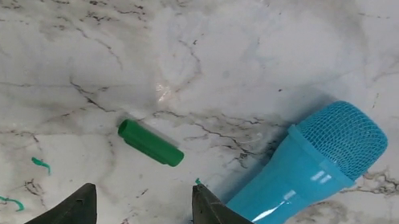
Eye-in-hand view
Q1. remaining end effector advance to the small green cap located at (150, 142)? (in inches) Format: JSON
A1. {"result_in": 1.6}

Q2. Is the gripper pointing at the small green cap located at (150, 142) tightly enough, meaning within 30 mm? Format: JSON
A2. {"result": true}

